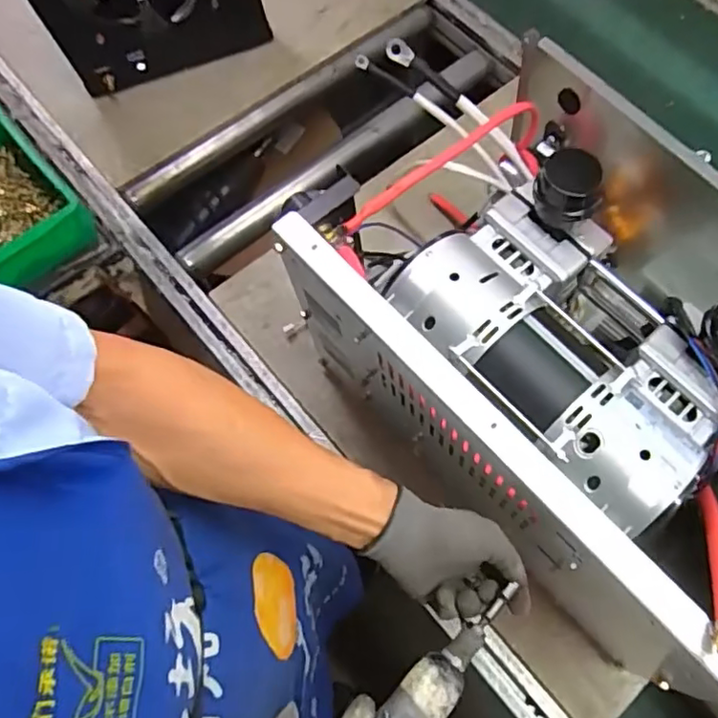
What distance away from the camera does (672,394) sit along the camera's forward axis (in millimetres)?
474

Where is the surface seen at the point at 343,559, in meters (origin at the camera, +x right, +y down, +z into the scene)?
(-0.009, 0.240, 0.739)

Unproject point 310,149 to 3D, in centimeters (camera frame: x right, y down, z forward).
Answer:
(-7.7, -39.4, 116.3)

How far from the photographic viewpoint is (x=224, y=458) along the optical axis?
1.428ft

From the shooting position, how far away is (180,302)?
860mm

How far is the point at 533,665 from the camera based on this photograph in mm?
634

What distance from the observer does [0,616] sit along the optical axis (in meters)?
0.231

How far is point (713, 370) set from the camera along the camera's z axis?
0.464 meters

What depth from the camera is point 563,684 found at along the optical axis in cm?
62.5

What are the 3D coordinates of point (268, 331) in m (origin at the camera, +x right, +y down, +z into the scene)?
(-0.107, -0.037, 0.815)

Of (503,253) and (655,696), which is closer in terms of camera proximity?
(503,253)

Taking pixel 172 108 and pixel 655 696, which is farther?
pixel 655 696

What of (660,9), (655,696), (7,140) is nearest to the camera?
(7,140)

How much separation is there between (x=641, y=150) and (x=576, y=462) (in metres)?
0.455

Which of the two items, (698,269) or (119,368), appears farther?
(698,269)

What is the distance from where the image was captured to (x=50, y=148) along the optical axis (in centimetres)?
95.2

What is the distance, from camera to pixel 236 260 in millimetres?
889

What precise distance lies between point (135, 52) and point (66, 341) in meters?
0.733

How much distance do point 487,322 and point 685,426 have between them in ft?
0.606

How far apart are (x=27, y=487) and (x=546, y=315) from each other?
15.61 inches

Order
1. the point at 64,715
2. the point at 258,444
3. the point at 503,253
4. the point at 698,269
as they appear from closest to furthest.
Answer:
1. the point at 64,715
2. the point at 258,444
3. the point at 503,253
4. the point at 698,269

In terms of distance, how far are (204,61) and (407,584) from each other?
85.7 cm

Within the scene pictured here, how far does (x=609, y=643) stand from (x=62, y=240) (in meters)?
0.810
